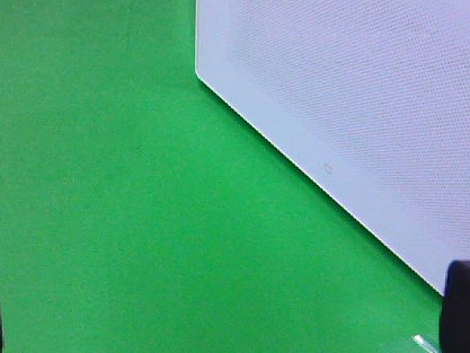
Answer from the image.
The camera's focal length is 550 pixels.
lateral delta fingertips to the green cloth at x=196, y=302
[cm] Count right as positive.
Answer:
-1.5
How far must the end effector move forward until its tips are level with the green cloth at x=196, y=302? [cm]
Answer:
21.3
